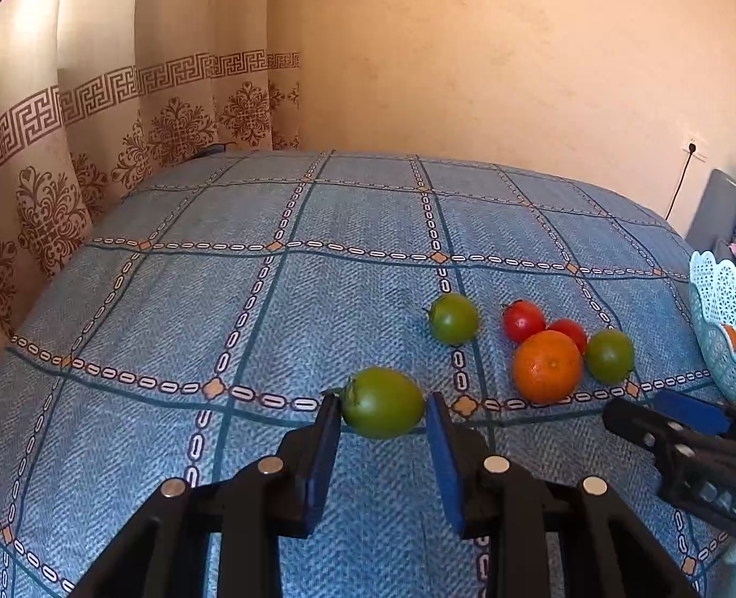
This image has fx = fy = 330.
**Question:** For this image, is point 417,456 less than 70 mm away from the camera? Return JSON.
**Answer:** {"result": false}

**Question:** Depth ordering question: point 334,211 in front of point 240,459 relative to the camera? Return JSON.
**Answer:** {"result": false}

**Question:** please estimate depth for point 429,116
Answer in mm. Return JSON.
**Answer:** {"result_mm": 916}

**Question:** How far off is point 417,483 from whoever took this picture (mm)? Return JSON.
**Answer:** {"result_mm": 126}

